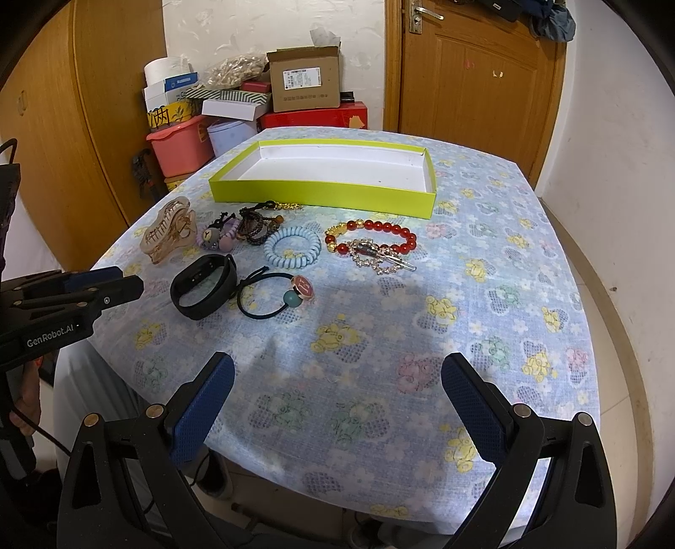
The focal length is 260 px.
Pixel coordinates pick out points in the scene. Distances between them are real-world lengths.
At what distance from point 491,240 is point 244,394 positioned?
0.896 ft

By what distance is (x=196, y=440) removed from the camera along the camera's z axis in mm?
65

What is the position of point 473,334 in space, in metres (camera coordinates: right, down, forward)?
(0.102, 0.038, 0.172)

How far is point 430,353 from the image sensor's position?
0.541ft

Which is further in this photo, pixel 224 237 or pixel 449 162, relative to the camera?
pixel 449 162

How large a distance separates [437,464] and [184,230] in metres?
0.30

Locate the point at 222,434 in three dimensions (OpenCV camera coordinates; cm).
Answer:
(-7.0, 9.3, 12.8)

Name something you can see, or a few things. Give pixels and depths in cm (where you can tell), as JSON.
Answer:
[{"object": "empty lime-green tray", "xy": [321, 197], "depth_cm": 27.5}, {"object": "black wristband", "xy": [203, 287], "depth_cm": 21.0}, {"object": "blue coil tie", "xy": [292, 247]}, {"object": "blue floral cloth", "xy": [422, 338], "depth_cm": 17.3}, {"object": "red bead bracelet", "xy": [371, 239]}, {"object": "black hair tie", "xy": [274, 296]}]

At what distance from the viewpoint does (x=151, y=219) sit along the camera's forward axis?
30.0 cm

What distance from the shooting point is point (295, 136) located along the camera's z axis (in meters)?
0.48

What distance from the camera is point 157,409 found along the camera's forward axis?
0.202 feet

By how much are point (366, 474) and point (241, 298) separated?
0.517 ft

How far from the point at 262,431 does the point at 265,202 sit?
237 mm

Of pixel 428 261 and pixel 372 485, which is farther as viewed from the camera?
pixel 428 261

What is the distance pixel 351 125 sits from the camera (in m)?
0.83

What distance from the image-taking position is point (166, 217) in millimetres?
223

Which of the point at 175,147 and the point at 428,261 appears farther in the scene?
the point at 175,147

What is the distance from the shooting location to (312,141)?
367 mm
